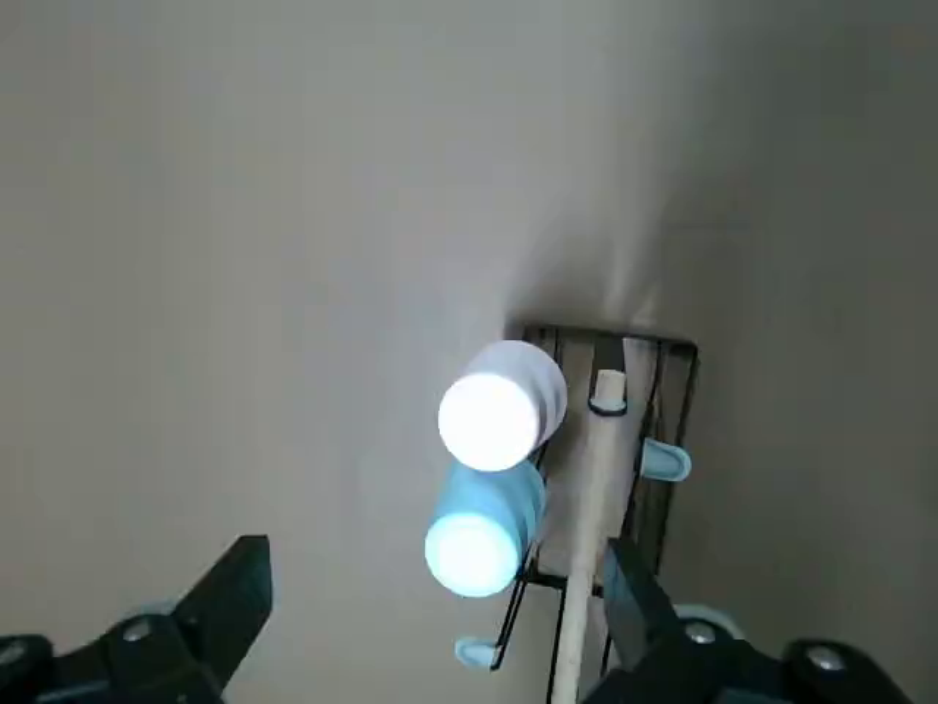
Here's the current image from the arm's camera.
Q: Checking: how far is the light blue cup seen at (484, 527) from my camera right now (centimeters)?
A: 32.6 centimeters.
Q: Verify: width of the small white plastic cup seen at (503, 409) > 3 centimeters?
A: Yes.
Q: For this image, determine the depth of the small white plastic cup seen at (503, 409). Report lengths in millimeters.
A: 309 millimeters.
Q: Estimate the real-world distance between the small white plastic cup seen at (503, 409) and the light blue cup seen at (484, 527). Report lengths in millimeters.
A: 72 millimeters.
